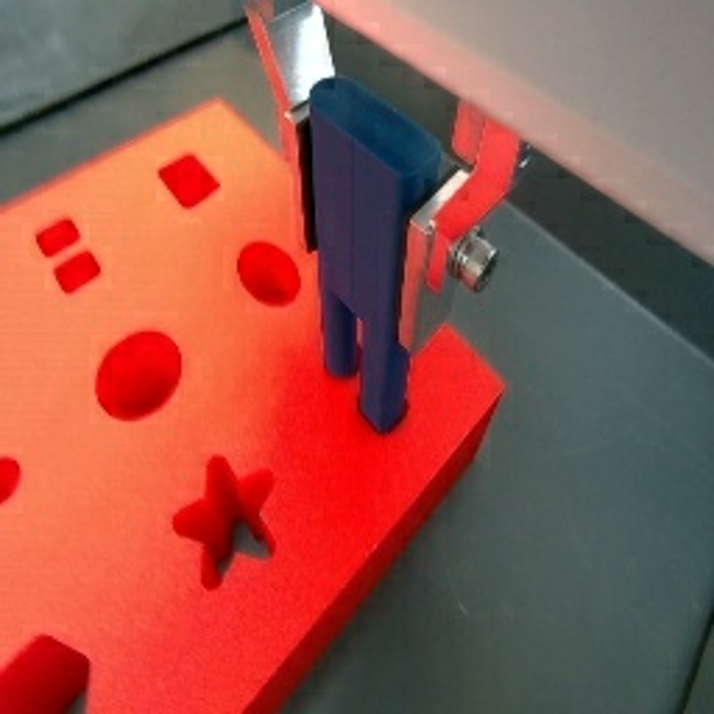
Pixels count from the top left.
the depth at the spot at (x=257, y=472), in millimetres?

168mm

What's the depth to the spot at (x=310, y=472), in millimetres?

168mm

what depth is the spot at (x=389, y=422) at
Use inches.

6.8in

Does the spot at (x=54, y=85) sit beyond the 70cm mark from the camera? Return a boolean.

False

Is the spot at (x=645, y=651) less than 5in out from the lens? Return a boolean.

False

